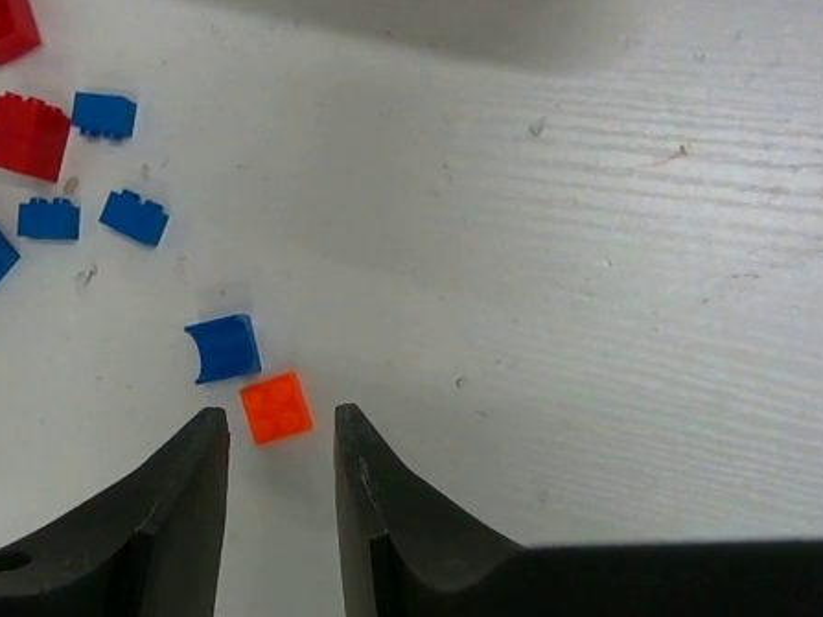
Which side of the frame, right or left, holds the small blue brick at (140, 220)? left
If the image were rotated 180 degrees in its own plane, which side of the orange brick at (275, 406) would the small blue brick at (140, 220) be on, right or left? right
To set a cup down right next to the orange brick at (275, 406), which side of the image should it go on, left or right? left
